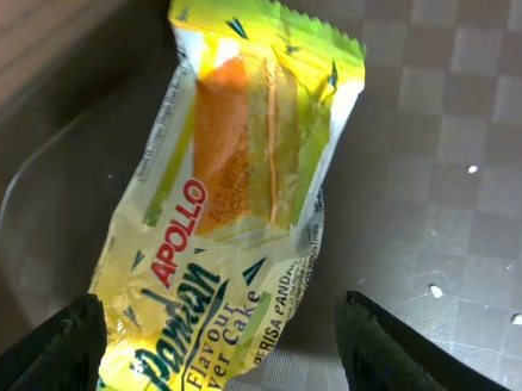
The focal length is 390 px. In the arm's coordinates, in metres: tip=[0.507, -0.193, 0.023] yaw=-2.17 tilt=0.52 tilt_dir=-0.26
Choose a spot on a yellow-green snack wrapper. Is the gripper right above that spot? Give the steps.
Yellow-green snack wrapper: at (204, 272)
Spot straight below the gripper: (223, 297)
Error right in the image ≈ -0.006 m
Error up in the image ≈ 0.007 m
Image right, in the arm's axes = (cos(yaw), sin(yaw)) = (cos(-2.17), sin(-2.17)) = (-0.564, -0.826)
Image up, in the arm's axes = (-sin(yaw), cos(yaw)) = (0.826, -0.564)
Move = error right · image right + error up · image up = -0.006 · (-0.564, -0.826) + 0.007 · (0.826, -0.564) = (0.009, 0.001) m
Goal = tip + move = (0.507, -0.193) + (0.009, 0.001) = (0.516, -0.192) m
Length of the move = √(0.009² + 0.001²) = 0.009 m
Lined up (within 0.02 m)? 0.009 < 0.02, so yes
